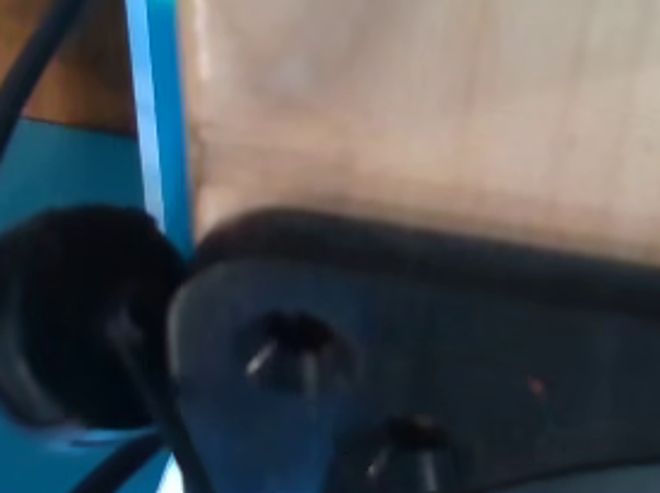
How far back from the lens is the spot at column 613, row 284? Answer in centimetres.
13 centimetres
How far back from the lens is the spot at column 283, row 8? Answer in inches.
5 inches
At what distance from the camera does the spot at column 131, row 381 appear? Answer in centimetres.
15 centimetres
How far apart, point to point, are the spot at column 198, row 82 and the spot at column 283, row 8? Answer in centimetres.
1 centimetre
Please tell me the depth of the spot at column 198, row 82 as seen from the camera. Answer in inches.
5 inches
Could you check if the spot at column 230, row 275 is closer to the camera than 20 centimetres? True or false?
true
